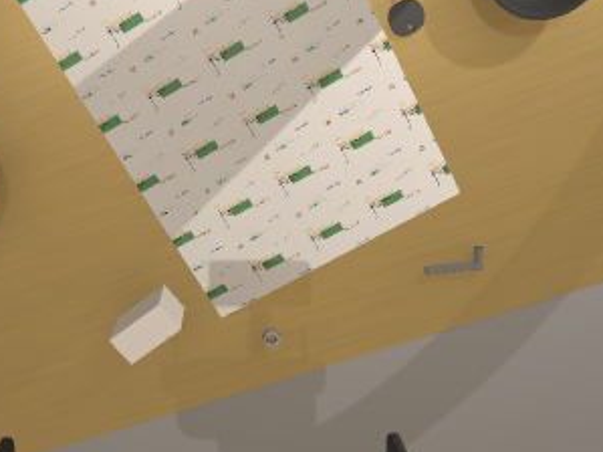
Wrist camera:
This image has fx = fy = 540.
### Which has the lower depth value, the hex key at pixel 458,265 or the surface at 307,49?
surface at 307,49

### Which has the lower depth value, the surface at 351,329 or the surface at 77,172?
surface at 77,172

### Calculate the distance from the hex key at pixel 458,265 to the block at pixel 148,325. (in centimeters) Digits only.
24.4

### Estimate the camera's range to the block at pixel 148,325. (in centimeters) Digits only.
39.3

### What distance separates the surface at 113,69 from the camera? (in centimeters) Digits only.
36.6

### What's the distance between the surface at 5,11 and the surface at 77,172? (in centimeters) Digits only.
12.2

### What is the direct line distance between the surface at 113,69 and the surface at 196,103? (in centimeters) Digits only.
6.3

